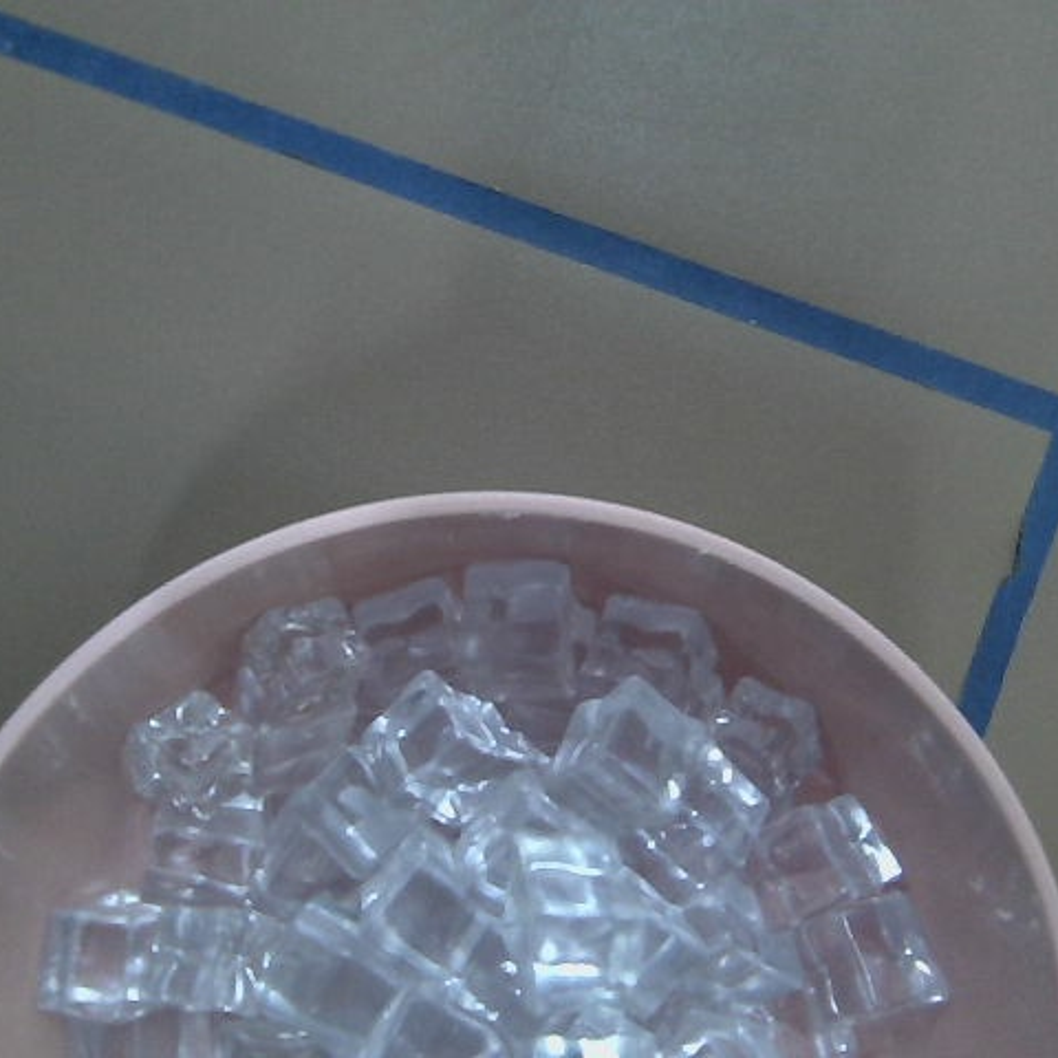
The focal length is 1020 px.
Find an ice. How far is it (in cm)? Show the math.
Position in the image: (188, 754)
Endpoints: (138, 788), (246, 725)
Size in the image = sqrt((246 - 138)^2 + (788 - 725)^2) = 125 px
True size ≈ 2.5 cm
Distance = focal length * true size / size in the image = 1020 * 2.5 / 125 = 20.4 cm
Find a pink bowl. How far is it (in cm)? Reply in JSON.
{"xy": [40, 827], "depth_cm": 18.9}
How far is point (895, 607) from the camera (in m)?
0.27
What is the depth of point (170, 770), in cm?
21.1
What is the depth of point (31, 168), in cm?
25.6
